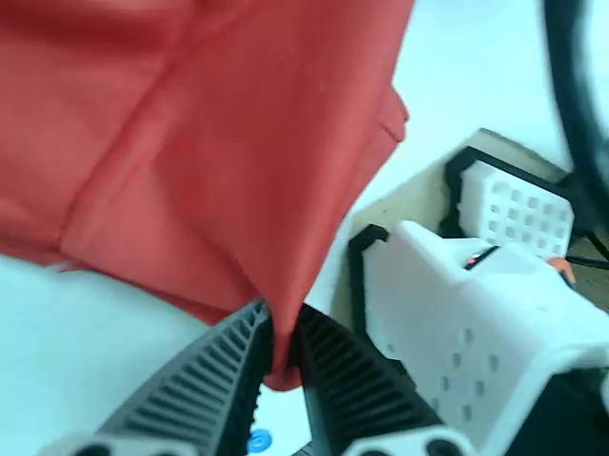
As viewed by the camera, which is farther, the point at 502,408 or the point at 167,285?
the point at 167,285

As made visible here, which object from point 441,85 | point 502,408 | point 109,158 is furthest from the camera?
point 441,85

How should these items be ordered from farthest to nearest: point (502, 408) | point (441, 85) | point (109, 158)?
point (441, 85) > point (109, 158) > point (502, 408)

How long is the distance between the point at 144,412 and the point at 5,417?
0.14 metres

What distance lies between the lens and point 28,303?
0.16m

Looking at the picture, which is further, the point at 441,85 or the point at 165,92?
the point at 441,85

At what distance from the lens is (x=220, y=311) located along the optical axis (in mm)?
155

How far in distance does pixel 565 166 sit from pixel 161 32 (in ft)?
0.60

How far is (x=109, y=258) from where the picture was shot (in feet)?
0.47

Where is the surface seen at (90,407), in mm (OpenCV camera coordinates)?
(-94, 79, 188)

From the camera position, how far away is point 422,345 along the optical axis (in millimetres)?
148

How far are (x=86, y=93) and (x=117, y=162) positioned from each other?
0.071ft

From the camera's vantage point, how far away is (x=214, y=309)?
154 mm

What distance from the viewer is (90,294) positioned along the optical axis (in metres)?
0.17

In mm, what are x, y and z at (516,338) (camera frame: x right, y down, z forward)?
(57, 30, 116)

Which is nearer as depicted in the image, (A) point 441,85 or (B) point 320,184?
(B) point 320,184

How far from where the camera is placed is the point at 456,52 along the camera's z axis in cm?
16.5

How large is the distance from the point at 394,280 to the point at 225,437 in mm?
105

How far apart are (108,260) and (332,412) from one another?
0.306 ft

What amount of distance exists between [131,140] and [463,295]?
4.54 inches

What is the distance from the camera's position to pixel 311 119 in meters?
0.12

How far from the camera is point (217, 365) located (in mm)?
96

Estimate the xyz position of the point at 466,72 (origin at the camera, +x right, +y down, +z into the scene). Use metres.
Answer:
(0.063, -0.061, 0.169)
